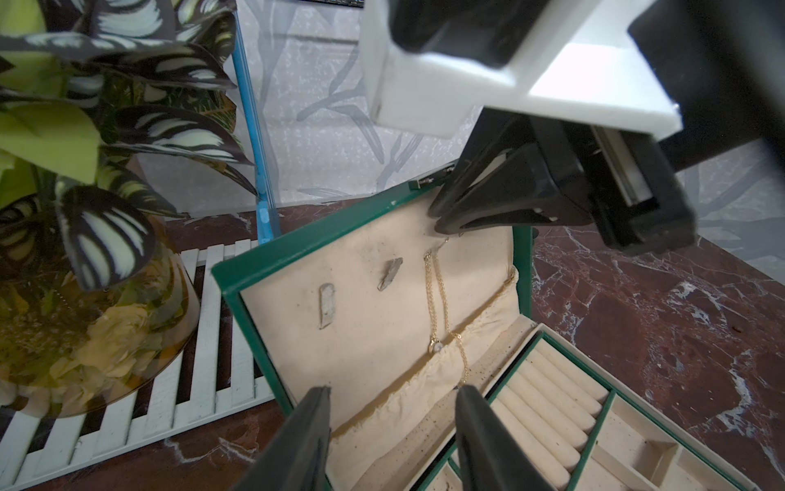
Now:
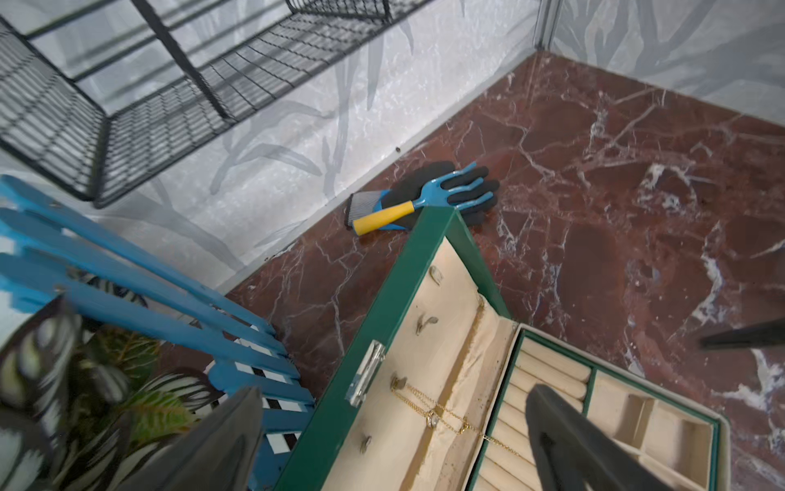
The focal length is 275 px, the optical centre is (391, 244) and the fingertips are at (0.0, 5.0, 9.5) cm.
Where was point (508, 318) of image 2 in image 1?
[528, 317]
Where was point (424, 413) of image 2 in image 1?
[432, 329]
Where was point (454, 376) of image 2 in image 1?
[470, 319]
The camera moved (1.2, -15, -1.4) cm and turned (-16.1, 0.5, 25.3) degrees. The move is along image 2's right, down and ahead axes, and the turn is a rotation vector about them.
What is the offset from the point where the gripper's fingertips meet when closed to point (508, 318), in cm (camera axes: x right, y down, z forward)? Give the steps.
Same point in image 1: (528, 317)
Lens distortion: small
Corrected for the turn = (528, 317) rotated by (16.1, -0.5, -25.3) degrees = (526, 176)
Disparity in y = 176 - 318 = -142 px
Pixels from centre = 176 - 244 = -68 px
Depth = (focal length * move down - pixels from centre * move ahead) / disparity = (275 * (-15) - (-68) * (-1.4)) / (-142) = (-4125 - 95.2) / (-142) = -4220.2 / (-142) = 29.7 cm
Right of the camera ≈ 12.6 cm
Down from the camera ≈ 7.5 cm
From the fingertips = (right, down, depth) - fingertips = (12.6, 7.5, 29.7) - (0.0, 5.0, 9.5) = (12.6, 2.5, 20.2) cm
Is that point where the fingertips would close? no
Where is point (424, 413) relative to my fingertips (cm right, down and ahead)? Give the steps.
Same point in image 1: (432, 329)
Lens distortion: small
Corrected for the turn = (432, 329) rotated by (16.1, -0.5, -25.3) degrees = (443, 228)
Disparity in y = 228 - 413 = -185 px
Pixels from centre = 228 - 244 = -16 px
Depth = (focal length * move down - pixels from centre * move ahead) / disparity = (275 * (-15) - (-16) * (-1.4)) / (-185) = (-4125 - 22.4) / (-185) = -4147.4 / (-185) = 22.4 cm
Right of the camera ≈ 2.7 cm
Down from the camera ≈ 12.9 cm
From the fingertips = (right, down, depth) - fingertips = (2.7, 12.9, 22.4) - (0.0, 5.0, 9.5) = (2.7, 7.9, 12.9) cm
Is that point where the fingertips would close? no
